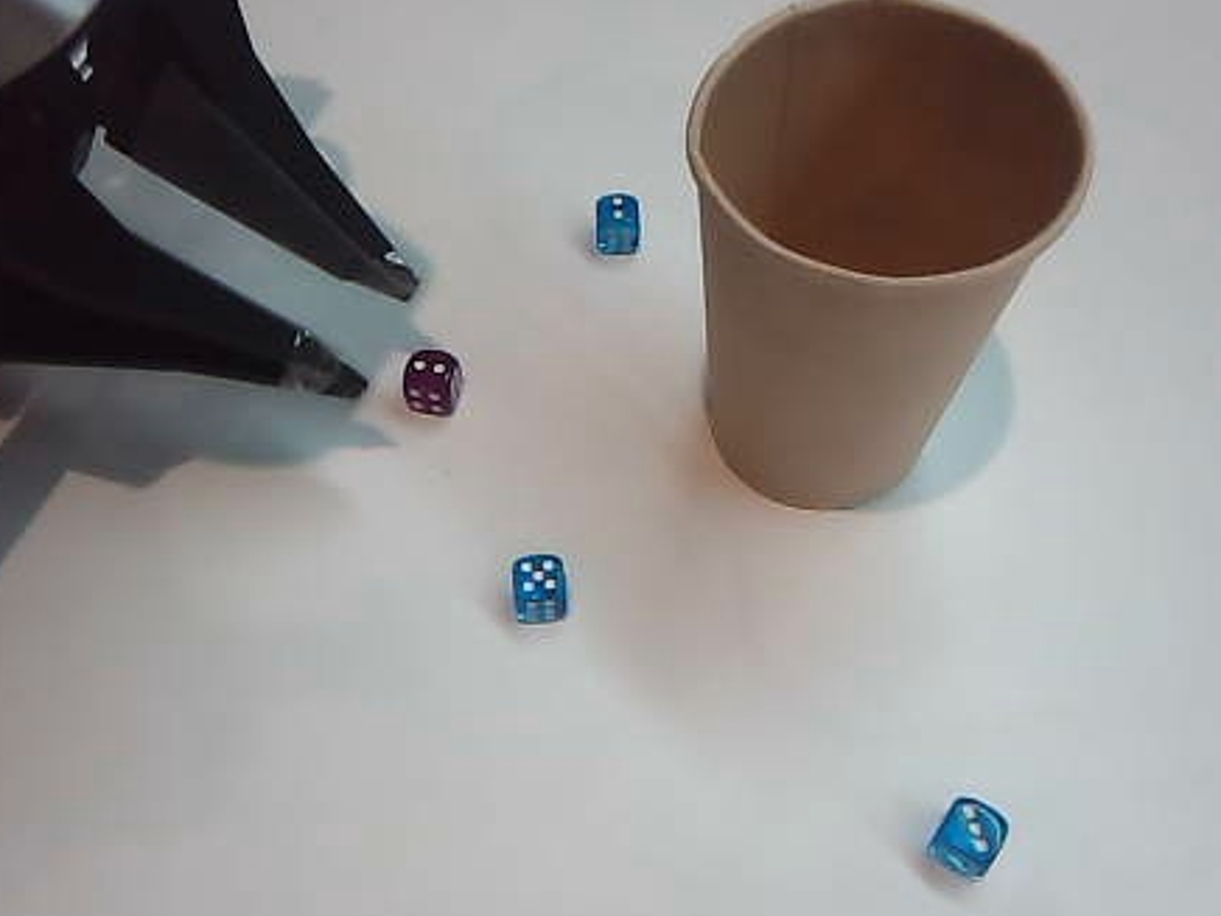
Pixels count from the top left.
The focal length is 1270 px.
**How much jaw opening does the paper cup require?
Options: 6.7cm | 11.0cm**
6.7cm

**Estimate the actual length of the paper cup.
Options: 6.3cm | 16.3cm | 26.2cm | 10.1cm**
10.1cm

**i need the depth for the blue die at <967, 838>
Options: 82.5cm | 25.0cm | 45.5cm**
25.0cm

